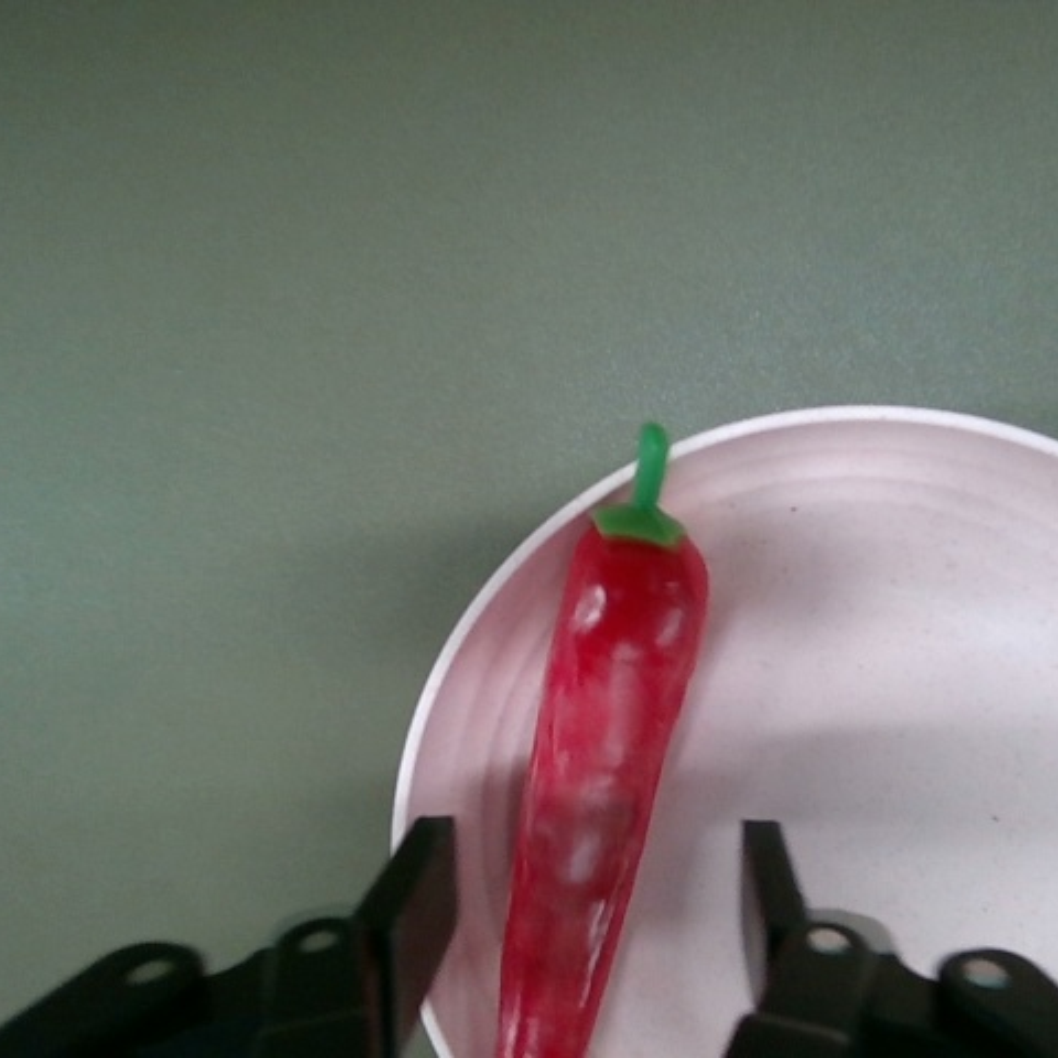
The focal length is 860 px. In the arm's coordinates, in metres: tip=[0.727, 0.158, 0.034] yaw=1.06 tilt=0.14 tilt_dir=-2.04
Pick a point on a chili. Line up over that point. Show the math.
Chili: at (602, 752)
Going straight down, the gripper lands at: (611, 827)
Offset right in the image ≈ -0.002 m
Offset up in the image ≈ 0.017 m
Image right, in the arm's axes = (cos(yaw), sin(yaw)) = (cos(1.06), sin(1.06)) = (0.489, 0.872)
Image up, in the arm's axes = (-sin(yaw), cos(yaw)) = (-0.872, 0.489)
Move = offset right × image right + offset up × image up = -0.002 × (0.489, 0.872) + 0.017 × (-0.872, 0.489) = (-0.016, 0.007) m
New position = tip + move = (0.727, 0.158) + (-0.016, 0.007) = (0.711, 0.165) m
Length of the move = √((-0.016)² + 0.007²) = 0.017 m
Lined up to begin with (within 0.02 m)? 0.017 < 0.02, so yes
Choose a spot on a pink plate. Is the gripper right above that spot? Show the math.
Pink plate: at (997, 664)
Going straight down, the gripper lands at: (611, 827)
Offset right in the image ≈ 0.082 m
Offset up in the image ≈ 0.032 m
Image right, in the arm's axes = (cos(yaw), sin(yaw)) = (cos(1.06), sin(1.06)) = (0.489, 0.872)
Image up, in the arm's axes = (-sin(yaw), cos(yaw)) = (-0.872, 0.489)
Move = offset right × image right + offset up × image up = 0.082 × (0.489, 0.872) + 0.032 × (-0.872, 0.489) = (0.012, 0.087) m
New position = tip + move = (0.727, 0.158) + (0.012, 0.087) = (0.739, 0.245) m
Length of the move = √(0.012² + 0.087²) = 0.088 m
Lined up (within 0.02 m)? 0.088 ≥ 0.02, so no
